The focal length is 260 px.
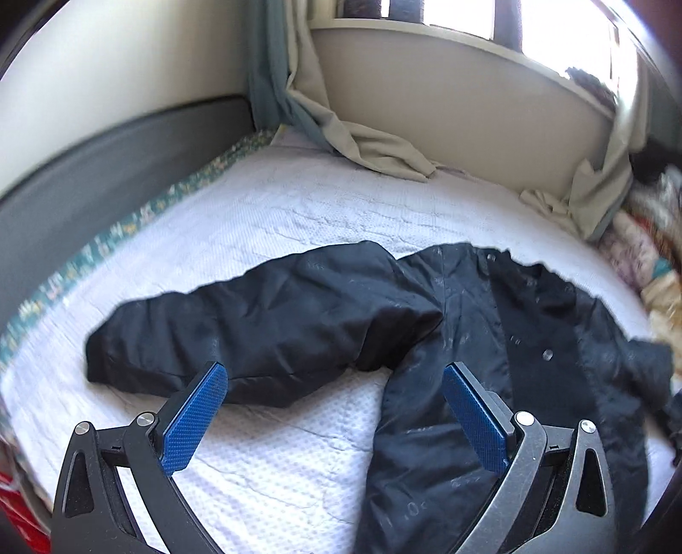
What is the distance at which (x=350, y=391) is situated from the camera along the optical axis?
0.816 ft

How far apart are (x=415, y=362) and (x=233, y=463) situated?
19.6cm

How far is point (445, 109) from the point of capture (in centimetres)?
66.3

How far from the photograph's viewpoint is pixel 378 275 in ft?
0.867

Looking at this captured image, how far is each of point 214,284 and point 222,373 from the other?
7.42 inches

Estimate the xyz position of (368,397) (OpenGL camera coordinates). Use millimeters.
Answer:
(35, -106, -245)

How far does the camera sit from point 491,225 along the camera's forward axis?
53.7 cm

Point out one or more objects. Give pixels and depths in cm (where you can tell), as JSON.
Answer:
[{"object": "dark grey headboard", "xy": [106, 169]}, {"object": "white quilted bed cover", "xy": [272, 461], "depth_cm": 19.1}]

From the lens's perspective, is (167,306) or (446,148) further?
(446,148)

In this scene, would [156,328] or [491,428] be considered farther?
[156,328]

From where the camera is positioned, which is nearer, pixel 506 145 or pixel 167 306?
pixel 167 306

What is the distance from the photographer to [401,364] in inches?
9.76

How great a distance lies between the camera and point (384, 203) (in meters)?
0.556

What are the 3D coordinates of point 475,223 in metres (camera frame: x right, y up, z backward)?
(0.326, 0.153, -0.528)

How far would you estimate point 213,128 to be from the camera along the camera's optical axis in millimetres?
669

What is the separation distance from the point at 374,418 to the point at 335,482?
2.90 inches

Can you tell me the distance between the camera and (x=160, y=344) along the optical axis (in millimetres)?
211

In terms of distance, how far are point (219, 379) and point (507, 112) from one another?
3.347 ft
